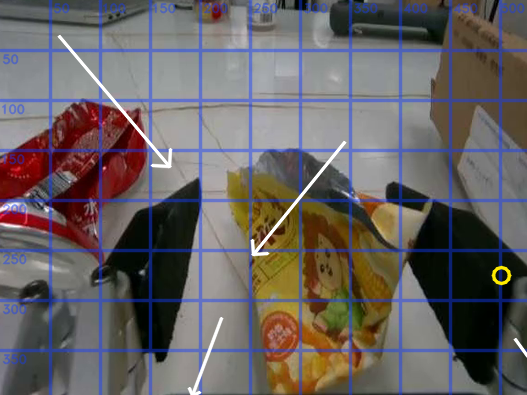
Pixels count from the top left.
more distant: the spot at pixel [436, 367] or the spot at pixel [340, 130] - the spot at pixel [340, 130]
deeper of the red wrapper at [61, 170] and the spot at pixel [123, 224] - the spot at pixel [123, 224]
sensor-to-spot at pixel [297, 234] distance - 14.1 cm
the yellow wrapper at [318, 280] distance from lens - 12.9 cm
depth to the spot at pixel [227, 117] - 29.1 cm
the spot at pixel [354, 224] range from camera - 10.9 cm
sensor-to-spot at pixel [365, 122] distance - 28.8 cm
